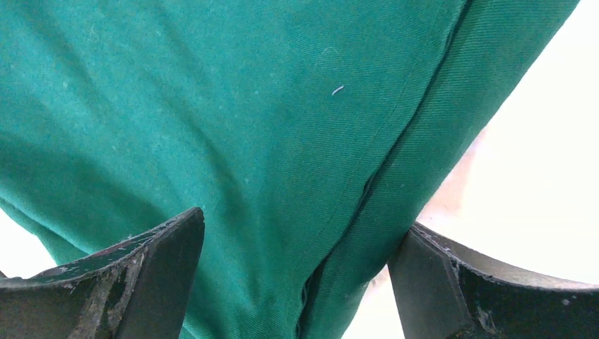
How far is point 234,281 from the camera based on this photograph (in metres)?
0.182

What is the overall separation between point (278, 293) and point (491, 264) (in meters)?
0.122

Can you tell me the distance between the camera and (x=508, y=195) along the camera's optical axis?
6.17 inches

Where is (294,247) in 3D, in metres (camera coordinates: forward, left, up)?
(0.168, 0.003, -0.042)

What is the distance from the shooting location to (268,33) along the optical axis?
15.7cm

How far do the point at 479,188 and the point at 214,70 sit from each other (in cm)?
15.7

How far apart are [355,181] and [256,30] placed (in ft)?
0.306

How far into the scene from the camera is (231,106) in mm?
171

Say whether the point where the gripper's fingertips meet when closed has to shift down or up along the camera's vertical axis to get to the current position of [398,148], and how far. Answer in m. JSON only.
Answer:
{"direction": "up", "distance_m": 0.031}

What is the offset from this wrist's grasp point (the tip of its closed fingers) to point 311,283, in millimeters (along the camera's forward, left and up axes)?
(8, -10, -37)

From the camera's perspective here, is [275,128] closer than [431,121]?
No

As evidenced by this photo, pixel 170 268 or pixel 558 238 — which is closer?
pixel 170 268

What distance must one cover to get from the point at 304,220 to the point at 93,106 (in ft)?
0.499

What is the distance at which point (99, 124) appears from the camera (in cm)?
19.3

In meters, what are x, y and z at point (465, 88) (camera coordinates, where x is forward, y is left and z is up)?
(0.122, -0.067, 0.033)

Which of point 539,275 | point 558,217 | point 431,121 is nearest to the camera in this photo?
point 539,275

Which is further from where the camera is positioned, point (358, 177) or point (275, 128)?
point (275, 128)

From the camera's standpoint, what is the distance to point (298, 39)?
15.3cm

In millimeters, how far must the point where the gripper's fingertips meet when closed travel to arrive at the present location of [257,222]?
38

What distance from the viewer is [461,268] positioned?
78mm

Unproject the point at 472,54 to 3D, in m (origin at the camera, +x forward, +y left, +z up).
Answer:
(0.119, -0.068, 0.046)

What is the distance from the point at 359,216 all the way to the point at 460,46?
3.24 inches

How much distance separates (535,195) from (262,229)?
144mm

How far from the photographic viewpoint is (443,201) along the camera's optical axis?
0.556 feet

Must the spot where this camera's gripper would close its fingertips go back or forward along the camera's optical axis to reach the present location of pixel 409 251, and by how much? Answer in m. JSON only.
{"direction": "back", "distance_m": 0.039}

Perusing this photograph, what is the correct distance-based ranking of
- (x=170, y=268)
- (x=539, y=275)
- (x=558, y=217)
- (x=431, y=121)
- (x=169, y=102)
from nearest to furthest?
1. (x=539, y=275)
2. (x=170, y=268)
3. (x=431, y=121)
4. (x=558, y=217)
5. (x=169, y=102)

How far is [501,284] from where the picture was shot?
0.061m
